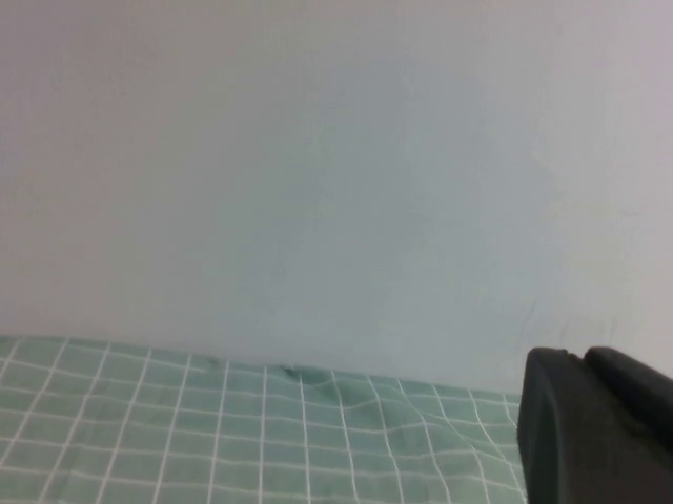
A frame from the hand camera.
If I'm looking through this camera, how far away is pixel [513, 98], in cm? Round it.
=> 70 centimetres
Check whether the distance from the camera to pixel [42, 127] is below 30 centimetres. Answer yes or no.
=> no
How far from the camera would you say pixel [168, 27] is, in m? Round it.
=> 0.64 metres
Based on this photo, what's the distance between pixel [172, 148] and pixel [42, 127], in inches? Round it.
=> 5 inches
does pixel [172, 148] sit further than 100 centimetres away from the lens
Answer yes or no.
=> no
